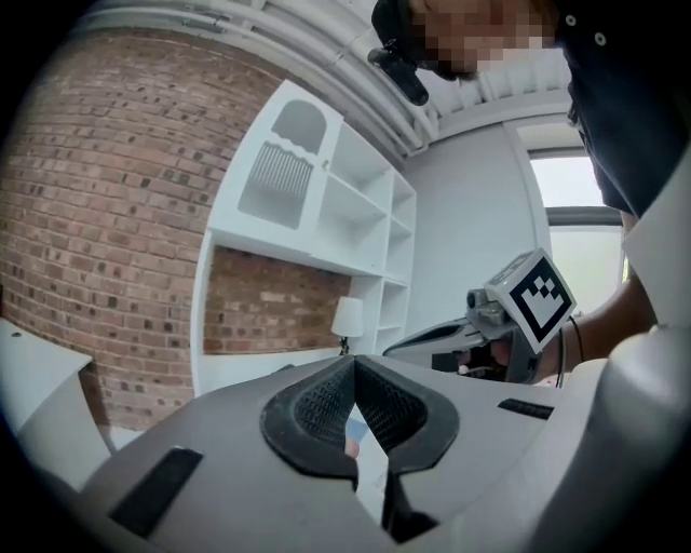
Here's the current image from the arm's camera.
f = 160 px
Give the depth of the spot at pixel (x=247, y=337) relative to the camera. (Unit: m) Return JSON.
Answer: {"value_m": 0.644}
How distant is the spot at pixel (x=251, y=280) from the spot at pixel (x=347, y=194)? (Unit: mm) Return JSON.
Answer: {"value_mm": 568}
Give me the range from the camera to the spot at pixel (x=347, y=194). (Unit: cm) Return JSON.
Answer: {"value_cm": 67.7}
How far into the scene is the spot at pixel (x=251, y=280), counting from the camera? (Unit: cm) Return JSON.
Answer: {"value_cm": 65.8}
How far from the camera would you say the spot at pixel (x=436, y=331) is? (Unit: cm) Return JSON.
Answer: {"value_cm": 17.4}
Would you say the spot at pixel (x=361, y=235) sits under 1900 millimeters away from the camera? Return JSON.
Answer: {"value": true}
